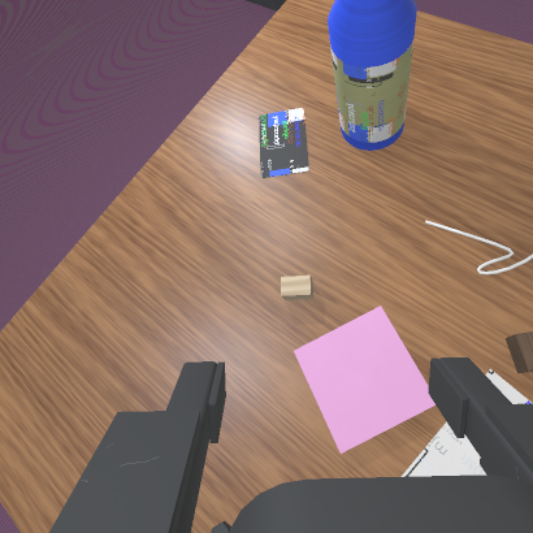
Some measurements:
Operator: Where do I need to move, side to side and up and down, to be pointing at the bottle near column 372, row 39?
a. left 5.7 centimetres, down 15.5 centimetres b. right 5.7 centimetres, down 15.5 centimetres c. left 5.7 centimetres, up 15.5 centimetres d. right 5.7 centimetres, up 15.5 centimetres
Robot: d. right 5.7 centimetres, up 15.5 centimetres
Operator: If the end effector wanted to touch the card near column 282, row 143, how should it shift along each of its own axes?
a. left 0.4 centimetres, down 8.0 centimetres, forward 33.6 centimetres b. left 0.4 centimetres, up 8.0 centimetres, forward 33.6 centimetres
Robot: b. left 0.4 centimetres, up 8.0 centimetres, forward 33.6 centimetres
Operator: If the end effector travels 10 centimetres straight along where it's pointed, does it stop short of the bottle near column 372, row 39?
a. No b. Yes
Robot: b. Yes
